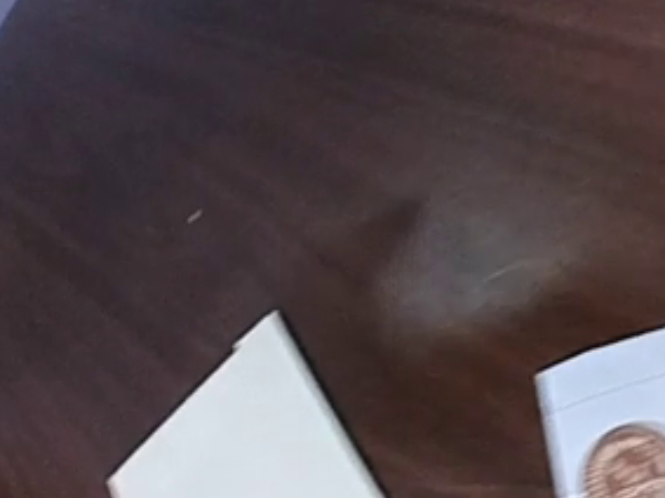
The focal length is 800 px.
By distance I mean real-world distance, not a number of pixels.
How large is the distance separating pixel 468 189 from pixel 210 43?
7.39 inches

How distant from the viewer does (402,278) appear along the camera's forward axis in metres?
0.27

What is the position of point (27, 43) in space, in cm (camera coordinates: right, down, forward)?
(-23.1, -14.5, 55.1)

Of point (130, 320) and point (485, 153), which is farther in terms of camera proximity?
point (130, 320)

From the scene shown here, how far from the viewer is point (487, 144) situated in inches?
10.65

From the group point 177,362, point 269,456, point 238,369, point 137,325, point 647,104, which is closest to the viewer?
point 647,104

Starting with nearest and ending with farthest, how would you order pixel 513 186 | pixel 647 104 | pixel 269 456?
pixel 647 104 < pixel 513 186 < pixel 269 456

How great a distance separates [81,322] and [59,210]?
0.265ft

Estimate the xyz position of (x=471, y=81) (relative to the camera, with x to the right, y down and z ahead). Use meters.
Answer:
(0.050, -0.062, 0.285)

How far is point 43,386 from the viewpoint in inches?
15.21

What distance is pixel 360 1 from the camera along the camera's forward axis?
0.34 m

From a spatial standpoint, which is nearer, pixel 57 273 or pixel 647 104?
pixel 647 104

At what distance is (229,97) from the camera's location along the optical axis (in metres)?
0.37

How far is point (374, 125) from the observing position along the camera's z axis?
30.6 centimetres

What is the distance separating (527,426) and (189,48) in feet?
0.90

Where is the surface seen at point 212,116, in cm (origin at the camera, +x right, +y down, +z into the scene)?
(-5.7, -6.1, 37.2)

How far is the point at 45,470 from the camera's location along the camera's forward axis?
36.5 cm

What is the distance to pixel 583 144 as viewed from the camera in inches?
9.72

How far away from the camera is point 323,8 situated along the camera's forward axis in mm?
353

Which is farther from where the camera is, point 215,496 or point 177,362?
point 177,362

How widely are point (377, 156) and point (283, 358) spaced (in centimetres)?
8.3

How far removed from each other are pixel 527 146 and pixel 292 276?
0.10 m

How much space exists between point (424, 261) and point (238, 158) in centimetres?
11.5
